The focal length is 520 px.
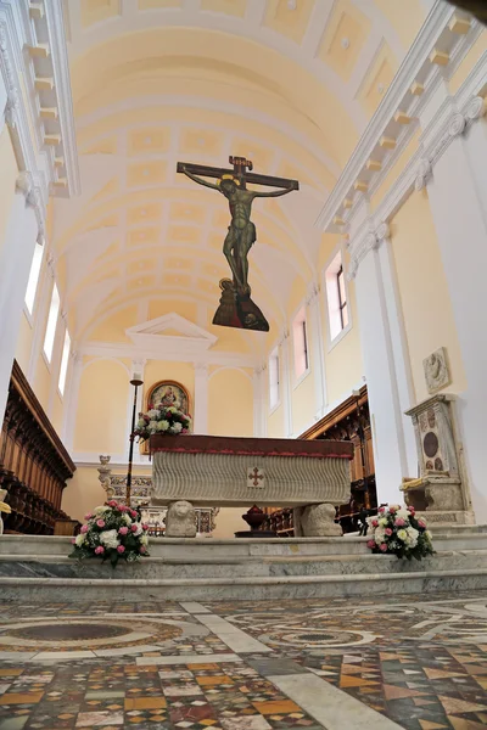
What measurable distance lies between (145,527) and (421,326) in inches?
221

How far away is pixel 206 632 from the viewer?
7.70 feet

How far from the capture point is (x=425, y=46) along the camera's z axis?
759cm

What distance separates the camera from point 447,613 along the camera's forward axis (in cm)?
281

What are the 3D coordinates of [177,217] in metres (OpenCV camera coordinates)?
(-2.02, -4.50, 15.73)

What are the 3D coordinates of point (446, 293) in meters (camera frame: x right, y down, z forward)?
(3.01, -1.06, 7.69)

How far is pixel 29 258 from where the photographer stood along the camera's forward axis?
818 centimetres

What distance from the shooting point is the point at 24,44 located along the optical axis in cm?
700

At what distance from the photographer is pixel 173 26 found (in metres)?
10.2

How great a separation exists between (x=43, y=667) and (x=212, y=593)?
278 centimetres

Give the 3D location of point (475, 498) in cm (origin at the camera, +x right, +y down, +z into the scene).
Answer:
(295, 170, 659)

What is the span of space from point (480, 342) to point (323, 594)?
13.3 ft

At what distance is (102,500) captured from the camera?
640 inches

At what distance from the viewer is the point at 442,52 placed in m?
7.52

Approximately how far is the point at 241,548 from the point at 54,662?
11.6 feet

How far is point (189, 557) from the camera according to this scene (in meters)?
4.84

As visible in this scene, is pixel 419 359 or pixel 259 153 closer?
pixel 419 359

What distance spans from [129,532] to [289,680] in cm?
327

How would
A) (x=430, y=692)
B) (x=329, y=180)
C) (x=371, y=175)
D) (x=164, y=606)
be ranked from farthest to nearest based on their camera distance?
(x=329, y=180), (x=371, y=175), (x=164, y=606), (x=430, y=692)

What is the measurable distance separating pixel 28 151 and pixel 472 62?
21.6ft

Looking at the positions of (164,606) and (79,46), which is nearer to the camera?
(164,606)

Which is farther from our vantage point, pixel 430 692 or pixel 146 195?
pixel 146 195

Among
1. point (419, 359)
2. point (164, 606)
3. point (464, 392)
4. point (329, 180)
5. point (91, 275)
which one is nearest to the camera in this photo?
point (164, 606)
